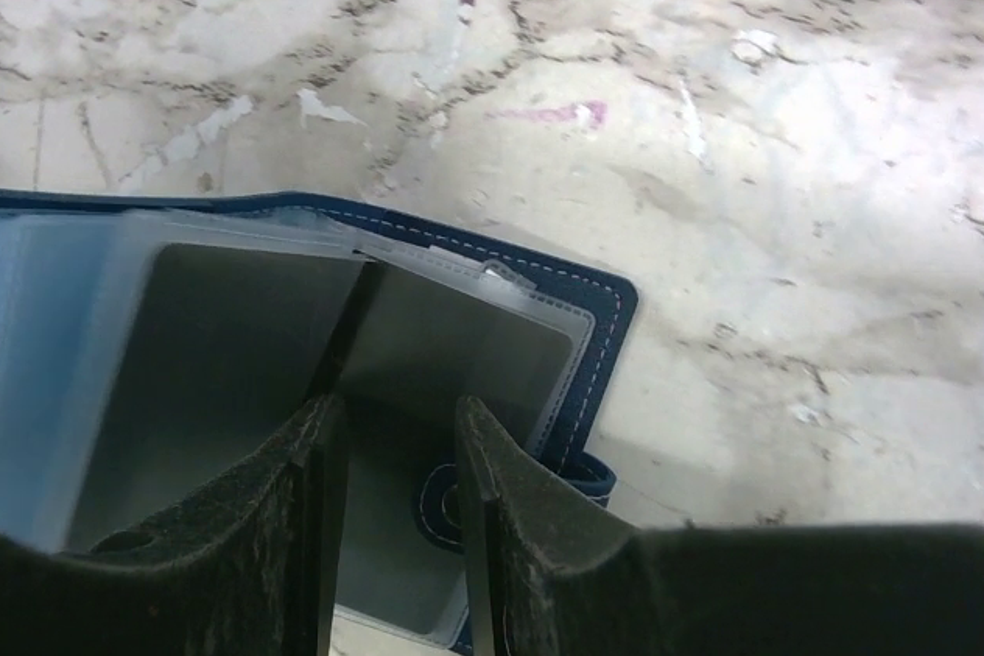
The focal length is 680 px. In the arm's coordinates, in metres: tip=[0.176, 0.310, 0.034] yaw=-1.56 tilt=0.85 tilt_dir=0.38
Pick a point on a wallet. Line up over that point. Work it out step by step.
Wallet: pixel (105, 334)
Going straight down, the gripper lands at: (401, 410)
Error right in the picture ≈ -0.028 m
Error up in the picture ≈ 0.021 m
Picture right, in the arm's axes = (cos(yaw), sin(yaw)) = (cos(-1.56), sin(-1.56)) = (0.011, -1.000)
Picture up, in the arm's axes = (-sin(yaw), cos(yaw)) = (1.000, 0.011)
Move = error right × picture right + error up × picture up = -0.028 × (0.011, -1.000) + 0.021 × (1.000, 0.011) = (0.021, 0.028) m
Target = tip + move = (0.176, 0.310) + (0.021, 0.028) = (0.197, 0.338) m
Distance to move = √(0.021² + 0.028²) = 0.035 m
Lined up already (within 0.02 m)? 0.035 ≥ 0.02, so no
